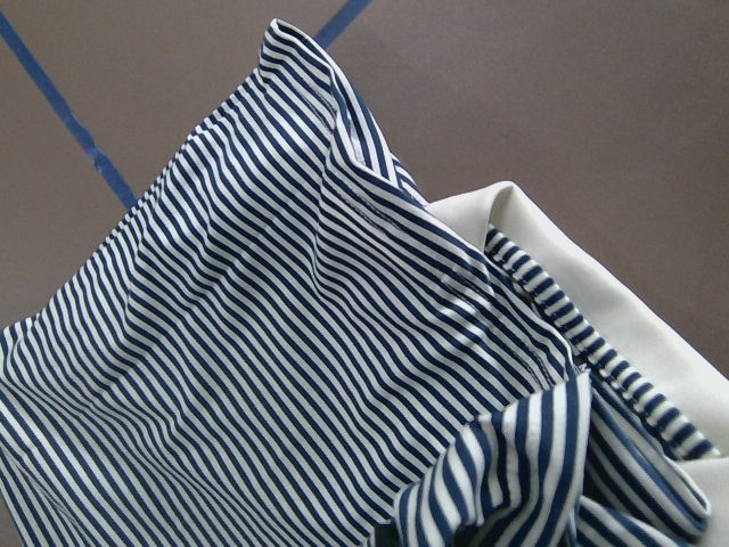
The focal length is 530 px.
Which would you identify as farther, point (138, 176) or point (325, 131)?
point (138, 176)

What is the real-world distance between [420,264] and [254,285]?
9.1 centimetres

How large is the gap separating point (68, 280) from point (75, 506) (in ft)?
0.42

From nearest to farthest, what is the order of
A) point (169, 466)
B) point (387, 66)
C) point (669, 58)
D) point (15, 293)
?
1. point (669, 58)
2. point (387, 66)
3. point (169, 466)
4. point (15, 293)

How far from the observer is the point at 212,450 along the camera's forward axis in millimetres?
275

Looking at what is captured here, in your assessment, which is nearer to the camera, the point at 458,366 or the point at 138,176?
the point at 458,366

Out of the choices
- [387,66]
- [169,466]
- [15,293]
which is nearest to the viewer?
[387,66]

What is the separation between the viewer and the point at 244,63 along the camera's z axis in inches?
11.30

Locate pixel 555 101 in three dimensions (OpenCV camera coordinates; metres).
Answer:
(0.085, -0.076, 0.236)

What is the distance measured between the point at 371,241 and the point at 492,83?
0.09 metres

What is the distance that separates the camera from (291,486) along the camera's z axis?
0.26 metres

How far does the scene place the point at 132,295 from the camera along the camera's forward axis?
0.928ft

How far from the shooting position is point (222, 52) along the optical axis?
29.2cm

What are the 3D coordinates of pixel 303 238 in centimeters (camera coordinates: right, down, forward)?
(-3.1, -1.6, 26.2)

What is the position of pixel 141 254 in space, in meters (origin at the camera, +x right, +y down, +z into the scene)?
(-0.119, -0.009, 0.280)

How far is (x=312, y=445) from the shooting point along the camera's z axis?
0.26 metres

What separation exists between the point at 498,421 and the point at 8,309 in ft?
1.01

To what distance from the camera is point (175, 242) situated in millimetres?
275

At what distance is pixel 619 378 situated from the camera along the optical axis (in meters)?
0.22

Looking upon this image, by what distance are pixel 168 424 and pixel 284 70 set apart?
0.20 meters

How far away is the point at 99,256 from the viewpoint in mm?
304

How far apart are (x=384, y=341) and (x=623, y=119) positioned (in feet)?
0.47

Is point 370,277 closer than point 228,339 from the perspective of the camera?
Yes
